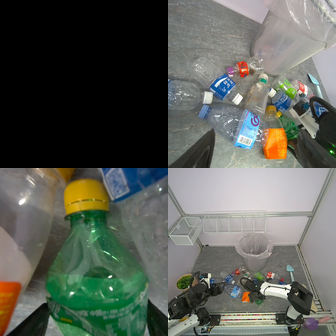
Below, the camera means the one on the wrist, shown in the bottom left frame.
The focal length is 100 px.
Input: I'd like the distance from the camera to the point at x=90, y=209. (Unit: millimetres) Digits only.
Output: 64
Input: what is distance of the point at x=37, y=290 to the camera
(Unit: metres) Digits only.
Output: 0.121
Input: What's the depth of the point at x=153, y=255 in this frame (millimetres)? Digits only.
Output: 97
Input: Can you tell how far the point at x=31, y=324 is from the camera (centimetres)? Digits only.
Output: 7.9
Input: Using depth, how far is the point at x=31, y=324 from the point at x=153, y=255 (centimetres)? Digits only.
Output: 11.5
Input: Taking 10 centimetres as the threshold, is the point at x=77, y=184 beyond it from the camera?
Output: no
